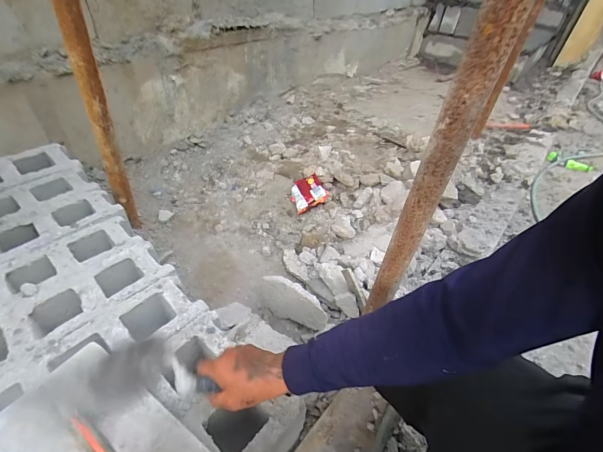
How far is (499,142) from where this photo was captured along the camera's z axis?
1.590 m

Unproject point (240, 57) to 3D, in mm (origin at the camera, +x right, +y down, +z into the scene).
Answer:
(-259, -714, 1303)

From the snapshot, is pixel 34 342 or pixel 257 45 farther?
pixel 257 45

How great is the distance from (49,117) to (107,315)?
0.736 metres

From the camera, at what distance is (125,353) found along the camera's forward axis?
377 mm

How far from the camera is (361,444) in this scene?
21.01 inches

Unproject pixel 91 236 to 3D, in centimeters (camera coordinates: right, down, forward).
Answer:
(-47.0, 2.4, 68.8)

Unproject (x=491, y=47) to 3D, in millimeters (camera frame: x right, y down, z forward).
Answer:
(208, -195, 337)

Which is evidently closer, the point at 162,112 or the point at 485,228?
the point at 485,228

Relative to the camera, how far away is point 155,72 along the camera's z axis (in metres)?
1.077

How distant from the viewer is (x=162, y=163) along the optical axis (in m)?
1.169

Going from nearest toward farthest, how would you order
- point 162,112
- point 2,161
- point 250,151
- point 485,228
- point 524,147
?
point 2,161
point 485,228
point 162,112
point 250,151
point 524,147

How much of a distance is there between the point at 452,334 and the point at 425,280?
525mm

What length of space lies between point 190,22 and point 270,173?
60.6 centimetres

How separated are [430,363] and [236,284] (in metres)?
0.597

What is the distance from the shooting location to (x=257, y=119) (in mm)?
1460

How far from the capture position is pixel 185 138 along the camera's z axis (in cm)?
124.5

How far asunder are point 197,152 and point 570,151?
193.0cm

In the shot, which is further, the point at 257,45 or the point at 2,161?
the point at 257,45

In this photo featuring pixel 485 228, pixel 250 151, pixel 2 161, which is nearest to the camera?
pixel 2 161

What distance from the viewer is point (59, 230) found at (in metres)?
0.671

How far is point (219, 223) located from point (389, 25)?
210.9 cm

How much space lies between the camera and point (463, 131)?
397mm
